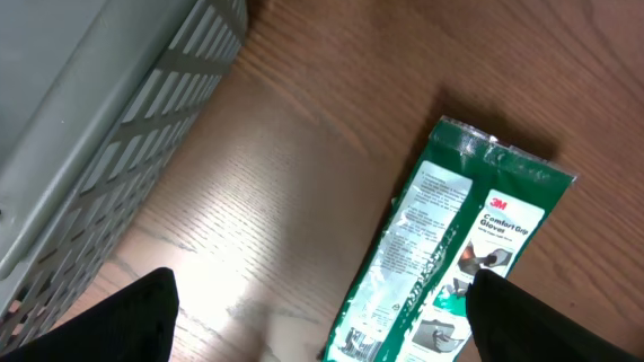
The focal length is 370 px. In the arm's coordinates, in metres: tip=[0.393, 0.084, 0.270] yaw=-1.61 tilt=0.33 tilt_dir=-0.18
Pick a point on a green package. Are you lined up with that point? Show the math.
Green package: at (483, 191)
Spot straight below the gripper: (305, 156)
Offset right in the image ≈ 0.165 m
Offset up in the image ≈ -0.027 m
Image right, in the arm's axes = (cos(yaw), sin(yaw)) = (cos(-1.61), sin(-1.61)) = (-0.039, -0.999)
Image up, in the arm's axes = (-sin(yaw), cos(yaw)) = (0.999, -0.039)
Move = offset right × image right + offset up × image up = 0.165 × (-0.039, -0.999) + (-0.027) × (0.999, -0.039) = (-0.033, -0.164) m
Goal = tip + move = (0.393, 0.084) + (-0.033, -0.164) = (0.360, -0.080) m
Distance to move = √((-0.033)² + (-0.164)²) = 0.167 m
Lined up (within 0.02 m)? 0.167 ≥ 0.02, so no
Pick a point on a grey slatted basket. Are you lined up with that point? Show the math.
Grey slatted basket: at (67, 192)
Spot straight below the gripper: (305, 156)
Offset right in the image ≈ -0.100 m
Offset up in the image ≈ 0.012 m (measured parallel to the ground, though from here the point appears below the landing spot)
Image right, in the arm's axes = (cos(yaw), sin(yaw)) = (cos(-1.61), sin(-1.61)) = (-0.039, -0.999)
Image up, in the arm's axes = (-sin(yaw), cos(yaw)) = (0.999, -0.039)
Move = offset right × image right + offset up × image up = -0.100 × (-0.039, -0.999) + 0.012 × (0.999, -0.039) = (0.016, 0.099) m
Goal = tip + move = (0.393, 0.084) + (0.016, 0.099) = (0.409, 0.183) m
Distance to move = √(0.016² + 0.099²) = 0.100 m
Lined up (within 0.02 m)? 0.100 ≥ 0.02, so no
